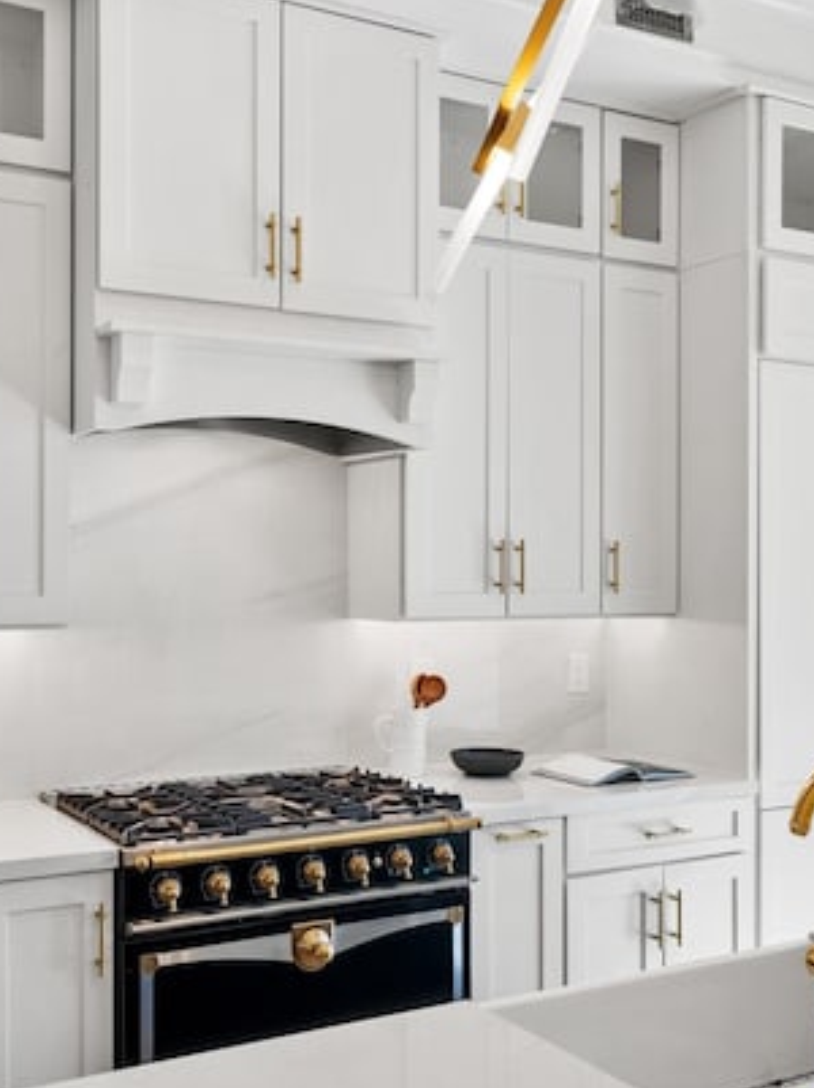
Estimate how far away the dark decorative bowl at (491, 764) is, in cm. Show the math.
Edge pixels: (449, 757), (524, 757)
Real size: about 18.8 cm
Size in the image = 524 - 449 = 75 px
Focal length: about 1270 px
Distance = focal length * real size / size in the image = 1270 * 18.8 / 75 = 318.3 cm
